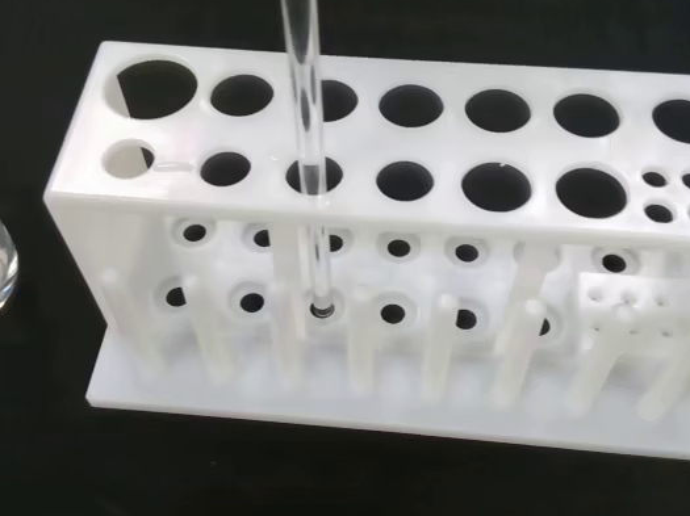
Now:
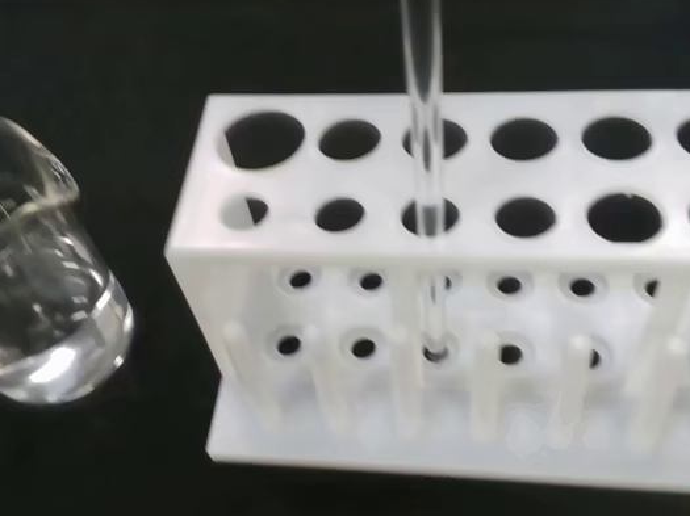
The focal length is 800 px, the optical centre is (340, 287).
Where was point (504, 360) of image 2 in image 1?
[387, 319]
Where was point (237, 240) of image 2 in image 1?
[119, 188]
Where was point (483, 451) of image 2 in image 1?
[359, 404]
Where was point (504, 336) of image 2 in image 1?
[387, 296]
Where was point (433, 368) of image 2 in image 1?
[319, 324]
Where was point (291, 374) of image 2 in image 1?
[176, 325]
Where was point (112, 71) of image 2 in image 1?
[9, 7]
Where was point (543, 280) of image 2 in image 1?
[430, 244]
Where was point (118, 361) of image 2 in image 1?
[1, 306]
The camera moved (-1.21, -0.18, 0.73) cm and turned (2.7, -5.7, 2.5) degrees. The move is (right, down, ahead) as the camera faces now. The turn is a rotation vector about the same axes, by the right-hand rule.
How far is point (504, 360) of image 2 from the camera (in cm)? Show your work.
Same point in image 1: (387, 319)
Lens distortion: small
Without the rotation = (387, 319) rotated by (-2.7, 5.7, -2.5) degrees = (470, 354)
Shift in x = 470 - 504 = -34 px
Pixels from centre = 470 - 340 = 130 px
Depth = (focal length * move right - pixels from centre * move ahead) / shift = (800 * (-1.21) - 130 * 0.73) / (-34) = (-968 - 94.9) / (-34) = -1062.9 / (-34) = 31.3 cm
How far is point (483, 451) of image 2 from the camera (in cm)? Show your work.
Same point in image 1: (359, 404)
Lens distortion: small
Without the rotation = (359, 404) rotated by (-2.7, 5.7, -2.5) degrees = (446, 441)
Shift in x = 446 - 483 = -37 px
Pixels from centre = 446 - 340 = 106 px
Depth = (focal length * move right - pixels from centre * move ahead) / shift = (800 * (-1.21) - 106 * 0.73) / (-37) = (-968 - 77.38) / (-37) = -1045.38 / (-37) = 28.3 cm
